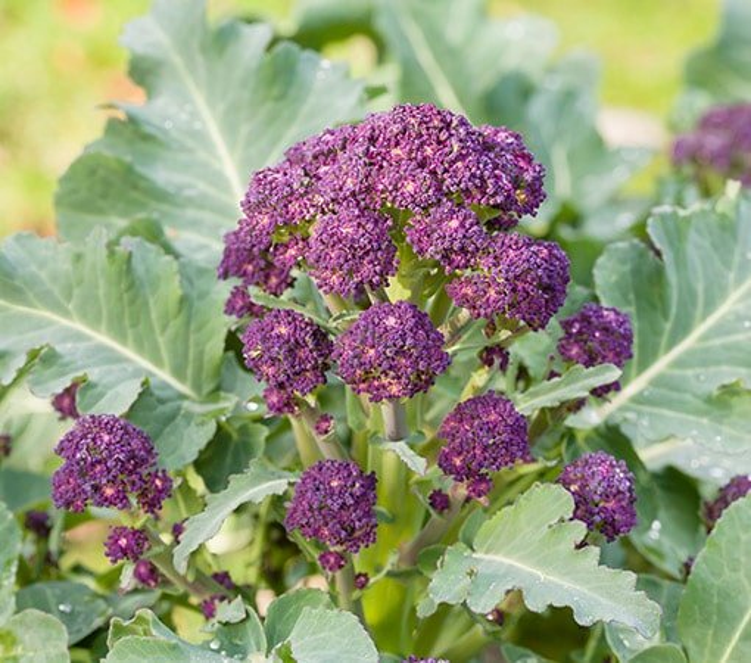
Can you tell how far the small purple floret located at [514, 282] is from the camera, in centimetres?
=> around 63.5 cm
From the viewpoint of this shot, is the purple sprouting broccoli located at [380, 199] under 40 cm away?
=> no
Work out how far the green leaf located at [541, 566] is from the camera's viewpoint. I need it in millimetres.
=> around 637 mm
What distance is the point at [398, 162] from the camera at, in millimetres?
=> around 643 mm
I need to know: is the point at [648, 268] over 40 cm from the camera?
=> yes
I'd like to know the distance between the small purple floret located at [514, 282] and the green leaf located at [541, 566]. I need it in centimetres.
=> around 9.1 cm
